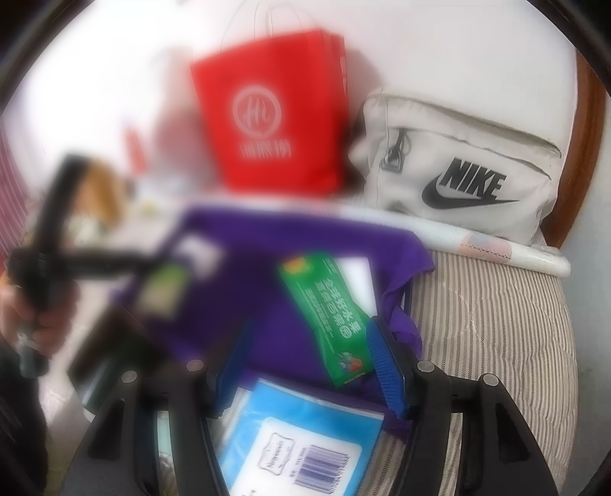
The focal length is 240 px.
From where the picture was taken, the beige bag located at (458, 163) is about nine inches away.
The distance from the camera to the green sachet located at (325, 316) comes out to eight inches.
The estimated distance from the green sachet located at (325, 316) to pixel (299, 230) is five inches.
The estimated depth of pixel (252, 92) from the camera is eleven inches.
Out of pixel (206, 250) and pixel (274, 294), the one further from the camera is pixel (206, 250).
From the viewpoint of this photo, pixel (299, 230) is twelve inches away.
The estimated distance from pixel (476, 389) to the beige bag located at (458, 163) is eleven inches.
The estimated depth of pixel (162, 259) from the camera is eleven inches.
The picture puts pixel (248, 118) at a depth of twelve inches.
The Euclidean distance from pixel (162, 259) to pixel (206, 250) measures three inches.
